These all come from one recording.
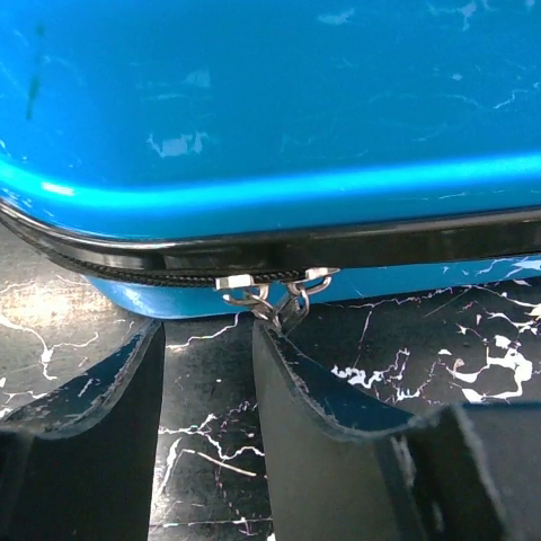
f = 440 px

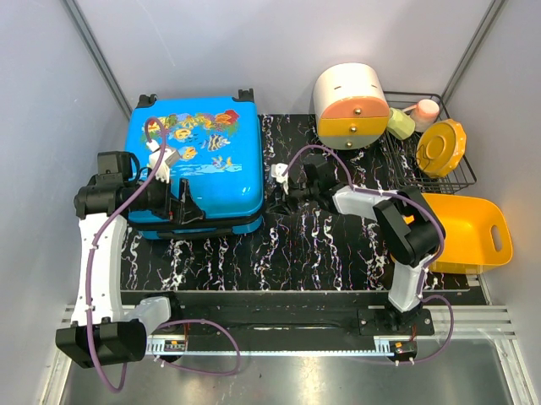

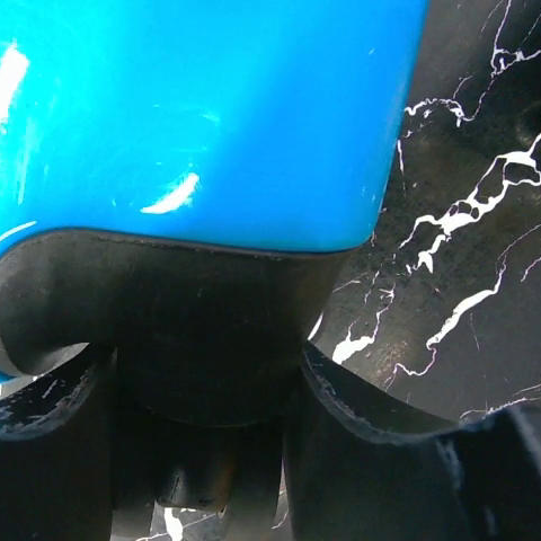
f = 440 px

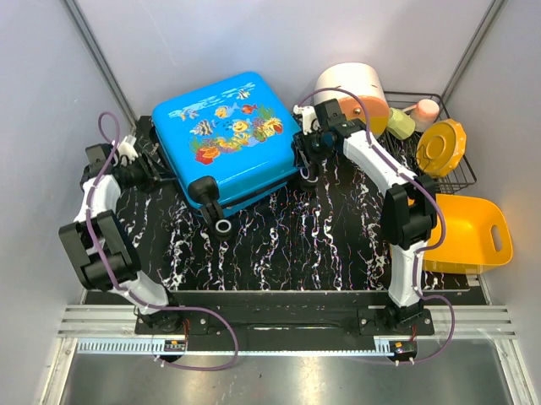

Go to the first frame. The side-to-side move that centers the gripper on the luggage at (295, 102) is 1.6 centimeters right.
